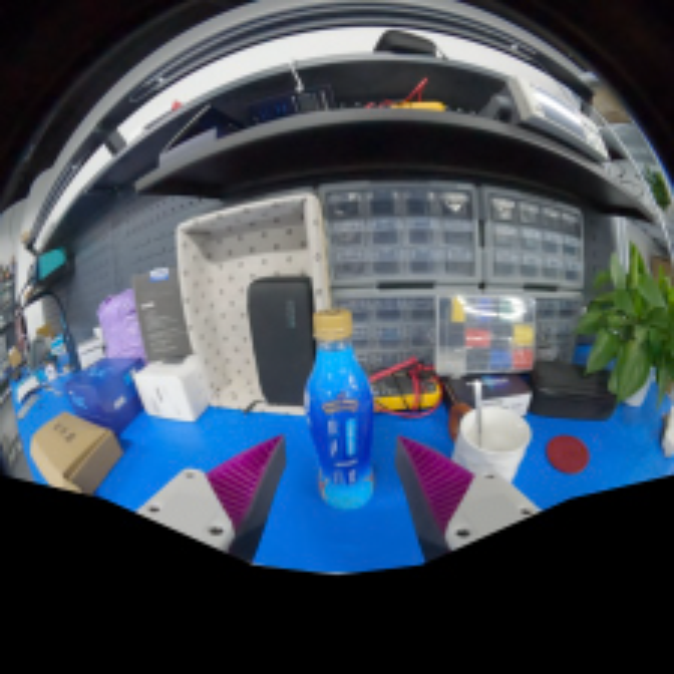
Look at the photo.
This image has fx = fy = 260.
With x increasing rightward in the image, would sorting the list [the blue plastic bottle @ [344, 419], the white cup] by descending x leave it unchanged? -> no
If you packed items into a bag while scanning the picture left to right, would the white cup go in after the blue plastic bottle @ [344, 419]? -> yes
In a left-to-right mirrored copy of this picture, which half holds the part of the white box @ [173, 386]: left or right? -> right
